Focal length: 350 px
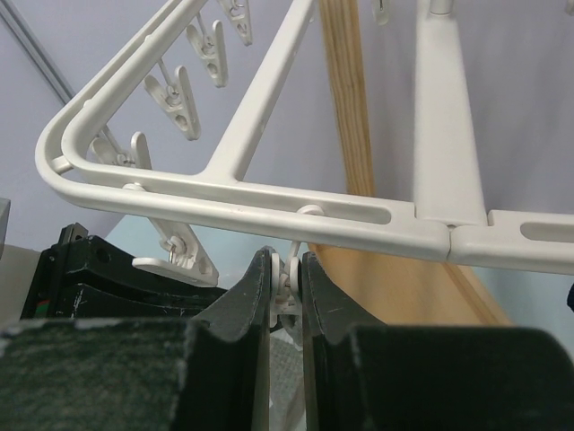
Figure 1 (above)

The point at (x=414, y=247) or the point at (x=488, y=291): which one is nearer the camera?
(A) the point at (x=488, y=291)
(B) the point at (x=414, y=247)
(B)
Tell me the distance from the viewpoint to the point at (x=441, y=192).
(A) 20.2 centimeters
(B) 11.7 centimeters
(B)
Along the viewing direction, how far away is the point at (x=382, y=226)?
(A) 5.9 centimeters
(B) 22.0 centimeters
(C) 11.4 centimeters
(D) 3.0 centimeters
(C)
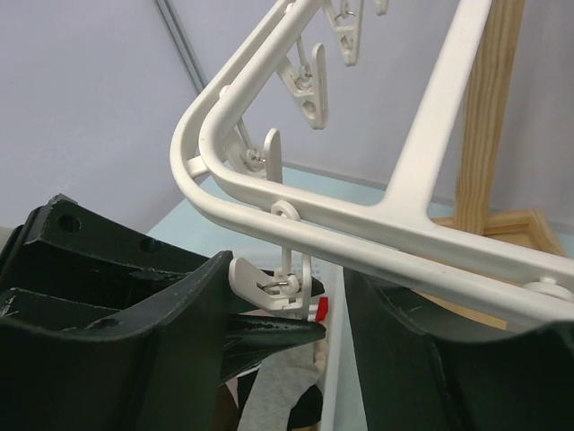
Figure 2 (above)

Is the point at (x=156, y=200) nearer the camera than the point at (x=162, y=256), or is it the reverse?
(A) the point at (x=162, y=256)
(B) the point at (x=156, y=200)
(A)
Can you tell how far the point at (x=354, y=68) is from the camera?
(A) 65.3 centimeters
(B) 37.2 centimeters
(A)
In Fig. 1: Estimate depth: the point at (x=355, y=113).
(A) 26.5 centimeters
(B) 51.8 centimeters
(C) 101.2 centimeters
(B)
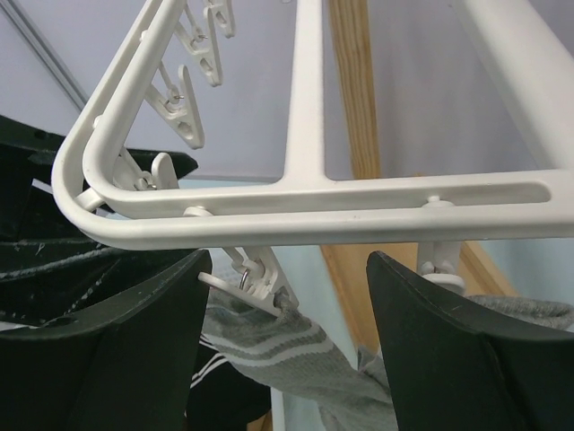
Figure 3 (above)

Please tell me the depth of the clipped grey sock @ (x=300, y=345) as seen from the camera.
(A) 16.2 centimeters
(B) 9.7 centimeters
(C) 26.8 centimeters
(A)
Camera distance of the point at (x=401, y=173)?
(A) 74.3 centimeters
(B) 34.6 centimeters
(A)
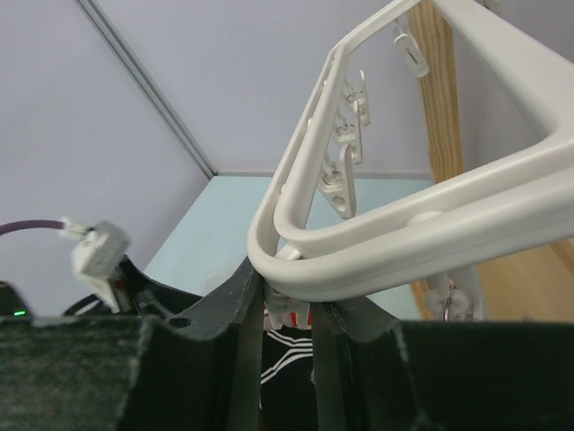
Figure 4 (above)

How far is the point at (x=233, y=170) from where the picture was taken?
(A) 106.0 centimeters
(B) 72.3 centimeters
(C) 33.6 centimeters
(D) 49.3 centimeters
(A)
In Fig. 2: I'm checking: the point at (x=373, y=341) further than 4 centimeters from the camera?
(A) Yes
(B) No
(A)
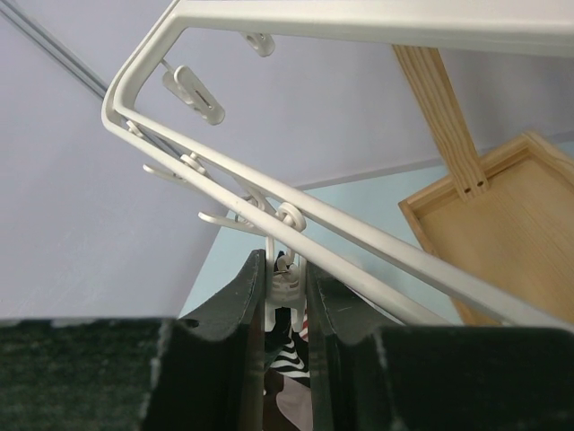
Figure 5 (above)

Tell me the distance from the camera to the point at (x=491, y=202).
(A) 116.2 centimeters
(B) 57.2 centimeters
(B)
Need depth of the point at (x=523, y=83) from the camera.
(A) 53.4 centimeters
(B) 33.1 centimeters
(A)
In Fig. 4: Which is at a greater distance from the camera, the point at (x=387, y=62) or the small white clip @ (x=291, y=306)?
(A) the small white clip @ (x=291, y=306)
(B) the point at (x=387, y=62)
(B)
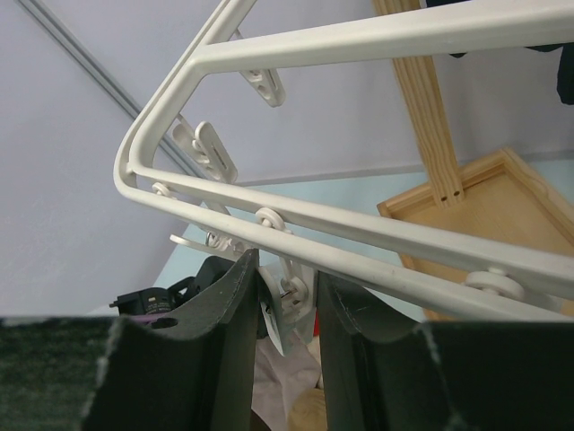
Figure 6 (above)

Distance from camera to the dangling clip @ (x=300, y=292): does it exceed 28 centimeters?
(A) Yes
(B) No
(B)
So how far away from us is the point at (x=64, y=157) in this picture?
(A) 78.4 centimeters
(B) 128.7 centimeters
(A)
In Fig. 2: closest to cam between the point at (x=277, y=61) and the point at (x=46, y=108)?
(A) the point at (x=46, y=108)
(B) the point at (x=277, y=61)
(B)
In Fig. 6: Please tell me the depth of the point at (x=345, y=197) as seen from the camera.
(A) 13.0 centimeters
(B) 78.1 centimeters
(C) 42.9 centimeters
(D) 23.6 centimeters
(B)
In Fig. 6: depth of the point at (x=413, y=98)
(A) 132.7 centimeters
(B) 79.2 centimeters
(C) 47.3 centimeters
(C)
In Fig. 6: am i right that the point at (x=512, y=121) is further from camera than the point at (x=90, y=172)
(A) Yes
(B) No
(B)
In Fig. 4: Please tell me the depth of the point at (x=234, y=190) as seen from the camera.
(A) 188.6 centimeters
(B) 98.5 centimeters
(B)
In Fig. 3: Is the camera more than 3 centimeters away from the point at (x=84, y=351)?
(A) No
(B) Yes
(B)
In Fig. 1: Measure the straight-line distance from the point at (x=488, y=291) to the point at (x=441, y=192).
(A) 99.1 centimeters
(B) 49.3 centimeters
(B)
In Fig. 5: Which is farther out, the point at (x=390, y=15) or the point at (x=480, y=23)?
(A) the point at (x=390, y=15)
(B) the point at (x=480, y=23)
(A)
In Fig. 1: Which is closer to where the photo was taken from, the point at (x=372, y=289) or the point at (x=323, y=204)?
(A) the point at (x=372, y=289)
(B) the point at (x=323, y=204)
(B)
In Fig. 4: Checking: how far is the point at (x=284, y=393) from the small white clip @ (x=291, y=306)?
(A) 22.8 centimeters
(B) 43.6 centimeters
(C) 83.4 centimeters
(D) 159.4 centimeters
(B)
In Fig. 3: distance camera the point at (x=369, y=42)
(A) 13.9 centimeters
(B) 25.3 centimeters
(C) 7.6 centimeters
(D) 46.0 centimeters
(D)
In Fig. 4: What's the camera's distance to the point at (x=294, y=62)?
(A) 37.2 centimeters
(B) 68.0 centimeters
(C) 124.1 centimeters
(B)
